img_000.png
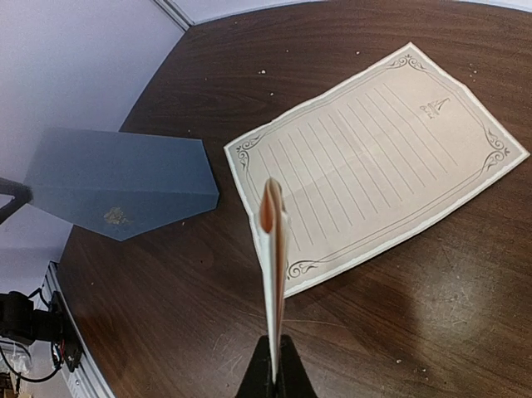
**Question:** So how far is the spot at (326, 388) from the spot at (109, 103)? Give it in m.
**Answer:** 0.699 metres

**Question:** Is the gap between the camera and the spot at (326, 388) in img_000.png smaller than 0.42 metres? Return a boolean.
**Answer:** true

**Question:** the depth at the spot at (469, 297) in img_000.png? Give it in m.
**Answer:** 0.166 metres

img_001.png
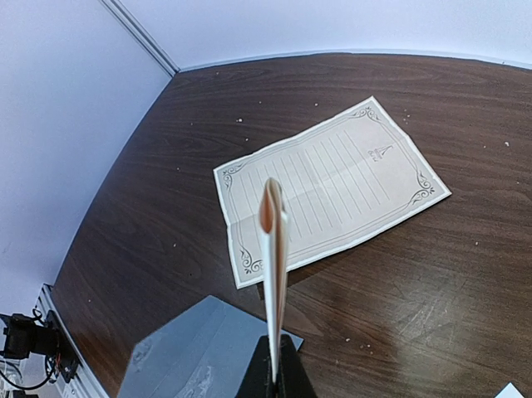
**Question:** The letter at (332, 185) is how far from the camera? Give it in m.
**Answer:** 0.333 metres

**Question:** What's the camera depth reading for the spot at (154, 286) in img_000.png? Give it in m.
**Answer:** 0.330 metres

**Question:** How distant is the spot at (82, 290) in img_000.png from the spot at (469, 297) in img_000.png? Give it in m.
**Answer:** 0.572 metres

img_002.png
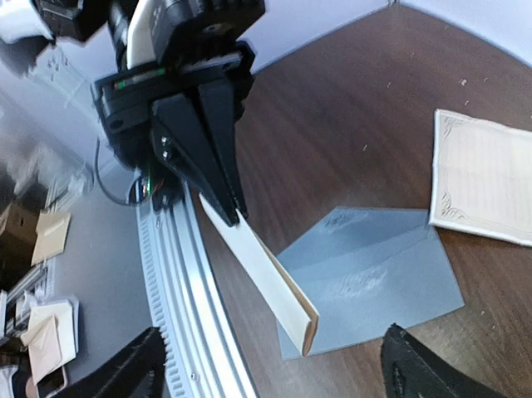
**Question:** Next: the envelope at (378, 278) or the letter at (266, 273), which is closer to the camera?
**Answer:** the letter

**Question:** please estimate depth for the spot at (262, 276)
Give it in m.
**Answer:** 0.157 metres

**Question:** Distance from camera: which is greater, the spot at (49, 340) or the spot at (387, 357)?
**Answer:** the spot at (49, 340)

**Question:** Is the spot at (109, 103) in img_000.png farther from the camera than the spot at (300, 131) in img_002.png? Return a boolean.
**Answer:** true

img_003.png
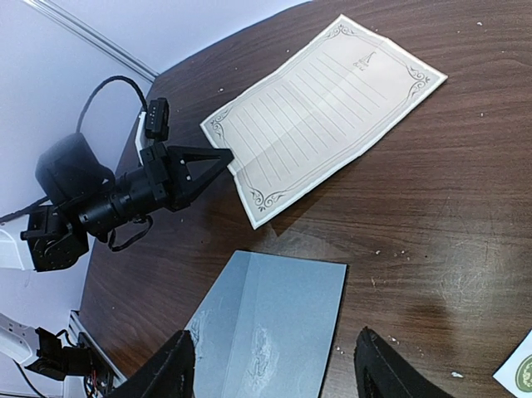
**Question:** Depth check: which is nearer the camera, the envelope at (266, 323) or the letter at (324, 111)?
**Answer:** the envelope

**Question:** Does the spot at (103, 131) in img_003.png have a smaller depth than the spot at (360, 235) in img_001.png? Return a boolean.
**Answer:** false

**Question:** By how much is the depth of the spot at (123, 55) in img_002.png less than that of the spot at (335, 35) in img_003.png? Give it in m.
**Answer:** 0.195 metres

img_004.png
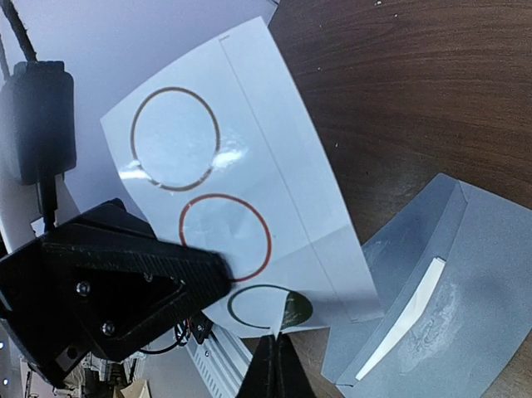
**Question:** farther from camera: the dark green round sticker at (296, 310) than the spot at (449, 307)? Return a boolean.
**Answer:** false

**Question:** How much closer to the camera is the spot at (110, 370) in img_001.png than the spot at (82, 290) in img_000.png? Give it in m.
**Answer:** 0.076 metres

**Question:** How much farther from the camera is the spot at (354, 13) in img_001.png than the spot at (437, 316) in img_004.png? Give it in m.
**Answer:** 0.216 metres

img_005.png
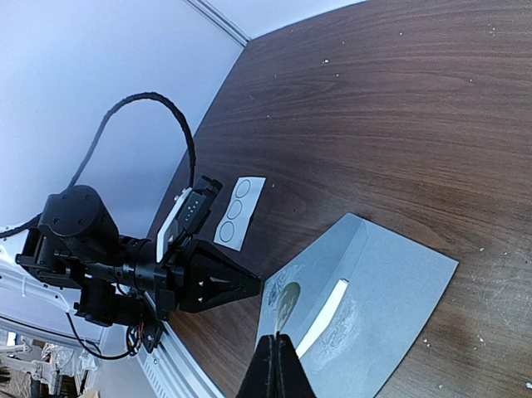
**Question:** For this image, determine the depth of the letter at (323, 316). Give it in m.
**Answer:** 0.264 metres

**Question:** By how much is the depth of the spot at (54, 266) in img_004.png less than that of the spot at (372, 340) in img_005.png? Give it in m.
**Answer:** 0.131 metres

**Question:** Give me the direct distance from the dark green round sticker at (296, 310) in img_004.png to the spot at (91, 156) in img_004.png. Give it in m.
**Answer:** 0.599 metres

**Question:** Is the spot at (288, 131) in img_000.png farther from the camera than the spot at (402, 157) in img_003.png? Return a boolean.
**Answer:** true

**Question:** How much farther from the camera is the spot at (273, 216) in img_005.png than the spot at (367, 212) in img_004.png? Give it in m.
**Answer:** 0.111 metres

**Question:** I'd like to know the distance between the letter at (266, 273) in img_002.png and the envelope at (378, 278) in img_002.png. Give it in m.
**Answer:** 0.208 metres

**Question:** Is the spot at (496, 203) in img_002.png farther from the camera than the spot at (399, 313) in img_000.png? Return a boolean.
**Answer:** true

